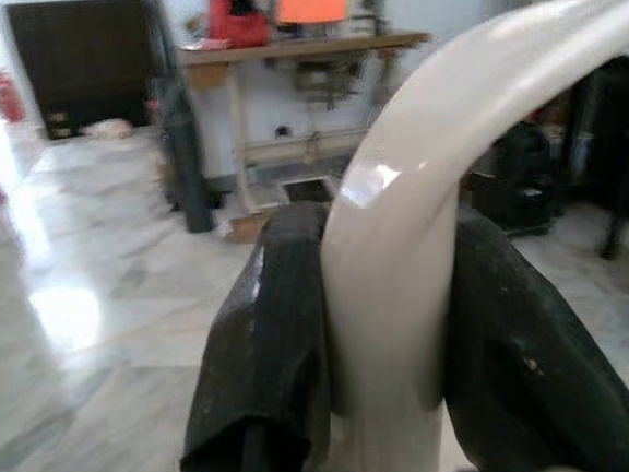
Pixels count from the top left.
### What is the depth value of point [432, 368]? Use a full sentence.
From where the picture was taken, point [432, 368] is about 2.7 inches away.

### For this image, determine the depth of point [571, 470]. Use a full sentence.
The picture puts point [571, 470] at a depth of 3.0 inches.

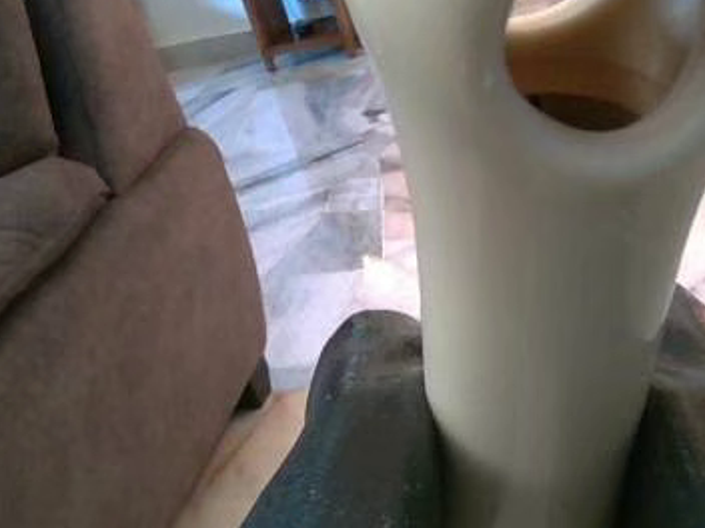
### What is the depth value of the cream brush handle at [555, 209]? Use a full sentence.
From where the picture was taken, the cream brush handle at [555, 209] is about 2.3 inches away.

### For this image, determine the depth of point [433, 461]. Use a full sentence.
The picture puts point [433, 461] at a depth of 2.9 inches.

